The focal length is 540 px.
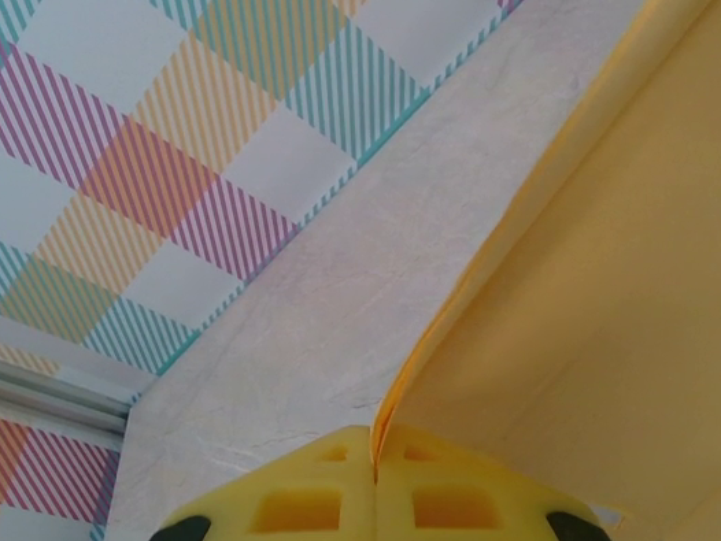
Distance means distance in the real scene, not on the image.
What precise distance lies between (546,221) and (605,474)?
0.270 ft

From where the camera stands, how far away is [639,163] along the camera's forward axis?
93 millimetres

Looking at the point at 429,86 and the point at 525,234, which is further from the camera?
the point at 429,86

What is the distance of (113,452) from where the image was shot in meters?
0.63

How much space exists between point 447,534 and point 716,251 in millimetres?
87

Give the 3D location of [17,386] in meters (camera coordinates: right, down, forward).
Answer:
(-0.363, 0.123, 0.576)

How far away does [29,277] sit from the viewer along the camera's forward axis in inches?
20.38

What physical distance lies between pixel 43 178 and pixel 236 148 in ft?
0.54

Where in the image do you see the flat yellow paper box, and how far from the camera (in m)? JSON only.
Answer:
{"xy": [654, 266], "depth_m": 0.107}

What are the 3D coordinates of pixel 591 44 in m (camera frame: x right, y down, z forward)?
(0.136, -0.133, 0.308)

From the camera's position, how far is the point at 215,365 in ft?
1.61

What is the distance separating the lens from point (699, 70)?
0.281ft

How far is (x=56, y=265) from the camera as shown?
514 mm

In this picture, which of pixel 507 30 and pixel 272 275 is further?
pixel 272 275

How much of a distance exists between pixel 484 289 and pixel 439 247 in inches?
9.29

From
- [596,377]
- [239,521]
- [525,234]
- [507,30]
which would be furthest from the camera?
[507,30]

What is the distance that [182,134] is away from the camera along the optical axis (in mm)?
451

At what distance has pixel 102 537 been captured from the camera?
0.57m
